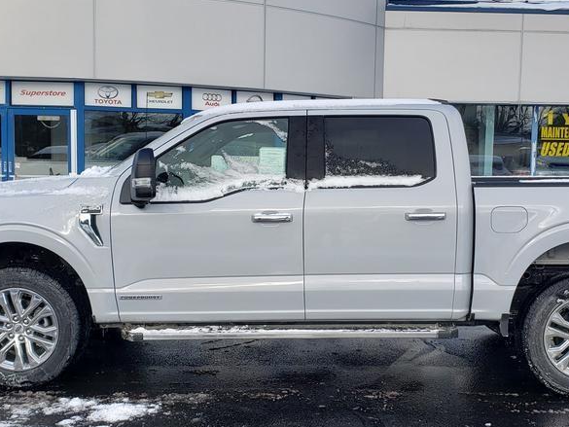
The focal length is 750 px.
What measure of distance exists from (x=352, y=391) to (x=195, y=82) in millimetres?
8837

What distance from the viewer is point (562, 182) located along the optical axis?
5.51 metres

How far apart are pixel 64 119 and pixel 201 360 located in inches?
321

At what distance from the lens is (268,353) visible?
6.88 meters

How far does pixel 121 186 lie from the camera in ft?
18.4

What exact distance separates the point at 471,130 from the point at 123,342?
31.5 ft

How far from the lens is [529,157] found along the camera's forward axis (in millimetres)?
14762

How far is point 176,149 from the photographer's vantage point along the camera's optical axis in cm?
567

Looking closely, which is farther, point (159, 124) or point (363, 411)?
point (159, 124)

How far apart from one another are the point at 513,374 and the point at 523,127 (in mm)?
9585

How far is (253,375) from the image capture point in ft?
20.1

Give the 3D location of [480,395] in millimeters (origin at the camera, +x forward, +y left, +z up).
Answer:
(5590, -1478, -1368)

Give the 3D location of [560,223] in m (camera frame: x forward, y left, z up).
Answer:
(5.39, -2.02, -0.07)

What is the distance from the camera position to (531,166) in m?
14.8

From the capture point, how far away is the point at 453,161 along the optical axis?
5.53 meters

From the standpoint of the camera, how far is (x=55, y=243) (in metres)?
5.60

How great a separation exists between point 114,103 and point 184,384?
8635mm

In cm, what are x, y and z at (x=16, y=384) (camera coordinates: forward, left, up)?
(568, 196, -126)

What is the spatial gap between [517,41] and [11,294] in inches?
449

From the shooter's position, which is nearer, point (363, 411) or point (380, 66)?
point (363, 411)
